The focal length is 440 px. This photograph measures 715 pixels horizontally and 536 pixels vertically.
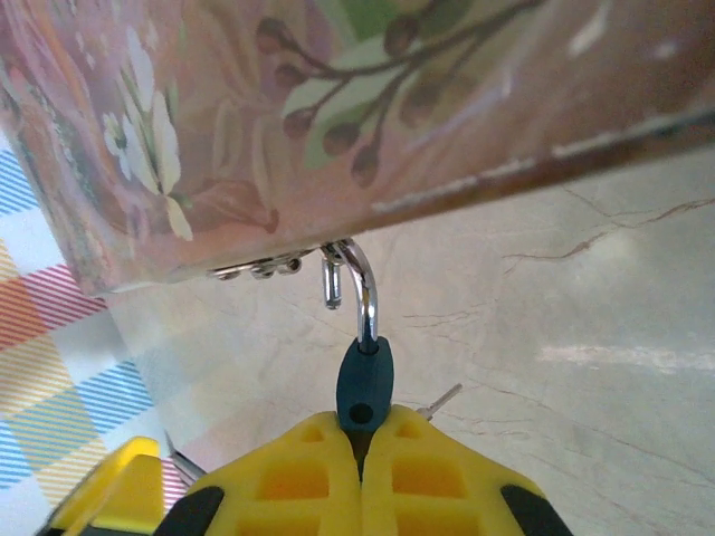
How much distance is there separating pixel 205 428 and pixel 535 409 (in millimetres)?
424

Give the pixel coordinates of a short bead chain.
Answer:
(260, 268)

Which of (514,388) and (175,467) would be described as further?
(175,467)

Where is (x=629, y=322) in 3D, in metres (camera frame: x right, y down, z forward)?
(0.071, 0.013, 0.111)

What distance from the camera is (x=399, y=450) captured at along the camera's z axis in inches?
3.02

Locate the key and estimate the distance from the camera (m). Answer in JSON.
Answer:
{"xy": [441, 399], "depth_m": 0.173}

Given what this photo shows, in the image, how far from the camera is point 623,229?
0.104m

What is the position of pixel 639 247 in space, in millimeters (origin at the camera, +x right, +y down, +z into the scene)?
(68, -5, 103)

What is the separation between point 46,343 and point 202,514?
2.335ft

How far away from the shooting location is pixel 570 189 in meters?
0.110

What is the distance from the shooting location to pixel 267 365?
0.945 ft

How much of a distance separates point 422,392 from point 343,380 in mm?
101

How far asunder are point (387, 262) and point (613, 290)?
7.9 centimetres

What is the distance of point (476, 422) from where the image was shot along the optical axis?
6.55 inches

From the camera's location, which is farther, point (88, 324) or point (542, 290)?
point (88, 324)

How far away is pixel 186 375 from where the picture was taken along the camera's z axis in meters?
0.450

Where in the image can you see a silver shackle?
(364,292)

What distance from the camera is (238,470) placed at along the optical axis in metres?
0.072

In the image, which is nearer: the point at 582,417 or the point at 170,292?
the point at 582,417

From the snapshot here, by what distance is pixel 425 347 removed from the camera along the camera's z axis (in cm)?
17.1
